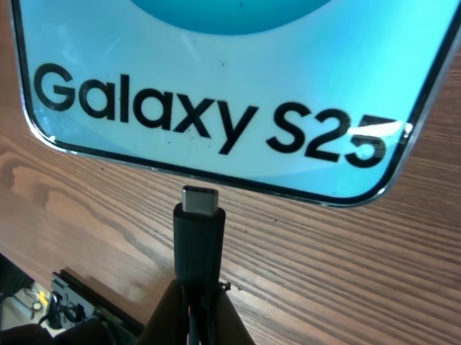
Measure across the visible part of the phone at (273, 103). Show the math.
Real size ≈ 6.8 cm
Edge pixels: (23, 103), (432, 103)
Apparent size = 432 − 23 = 409 px
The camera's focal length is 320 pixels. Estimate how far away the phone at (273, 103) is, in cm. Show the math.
Depth = focal length × real size / apparent size = 320 × 6.8 / 409 = 5.3 cm
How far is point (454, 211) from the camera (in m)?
0.225
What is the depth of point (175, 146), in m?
0.057
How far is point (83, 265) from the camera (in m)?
0.483
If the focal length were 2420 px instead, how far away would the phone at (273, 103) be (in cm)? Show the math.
Depth = focal length × real size / apparent size = 2420 × 6.8 / 409 = 40.2 cm
